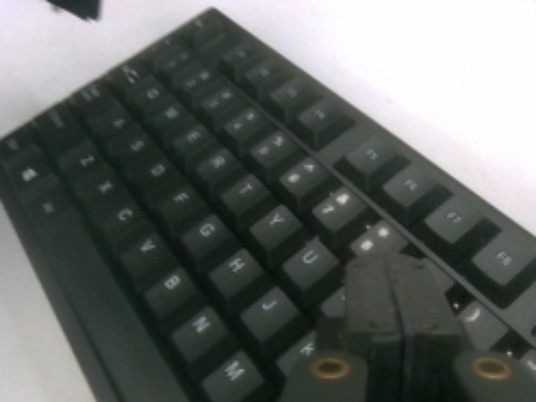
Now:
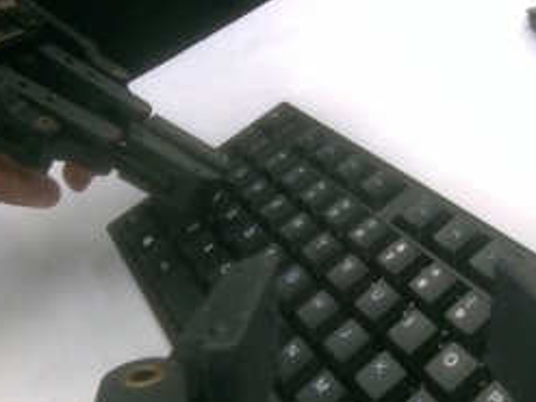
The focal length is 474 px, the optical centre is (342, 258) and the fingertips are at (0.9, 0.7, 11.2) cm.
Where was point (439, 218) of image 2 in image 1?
[391, 164]
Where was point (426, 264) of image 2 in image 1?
[372, 221]
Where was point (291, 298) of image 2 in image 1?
[205, 257]
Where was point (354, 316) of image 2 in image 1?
[281, 283]
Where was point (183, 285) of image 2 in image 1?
[72, 234]
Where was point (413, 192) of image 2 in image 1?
[361, 130]
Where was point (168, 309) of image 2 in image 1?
[50, 263]
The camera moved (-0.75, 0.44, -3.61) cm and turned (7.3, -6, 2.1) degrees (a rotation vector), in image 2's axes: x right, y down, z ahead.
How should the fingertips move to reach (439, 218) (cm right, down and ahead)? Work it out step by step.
Match in image 1: (391, 164)
Lens distortion: small
With the camera's turn undone = (391, 164) rotated by (-7.3, 6, -2.1) degrees = (438, 222)
Disparity in y = 222 - 218 = 4 px, too small to triangulate
Estimated depth ≈ 19.4 cm
Right of the camera = (x - centre x) × depth / focal length = (439 - 342) × 19.4 / 474 = 4.0 cm
Down from the camera = (y - centre y) × depth / focal length = (218 - 258) × 19.4 / 474 = -1.6 cm
Offset = (right, down, depth) - fingertips = (4.0, -1.6, 19.4) - (0.9, 0.7, 11.2) = (3.1, -2.3, 8.2) cm
Between the fingers? no
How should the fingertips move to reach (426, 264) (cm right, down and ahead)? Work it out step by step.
Match in image 1: (372, 221)
Lens distortion: small
With the camera's turn undone = (372, 221) rotated by (-7.3, 6, -2.1) degrees = (422, 279)
Disparity in y = 279 - 264 = 15 px
Pixels from centre = 279 - 258 = 21 px
Depth = (focal length × move down - pixels from centre × move ahead) / disparity = (474 × 0.44 - 21 × (-3.61)) / 15 = (208.56 - (-75.81)) / 15 = 284.37 / 15 = 19.0 cm
Right of the camera = (x - centre x) × depth / focal length = (426 - 342) × 19.0 / 474 = 3.4 cm
Down from the camera = (y - centre y) × depth / focal length = (264 - 258) × 19.0 / 474 = 0.2 cm
Offset = (right, down, depth) - fingertips = (3.4, 0.2, 19.0) - (0.9, 0.7, 11.2) = (2.5, -0.5, 7.8) cm
Between the fingers? no
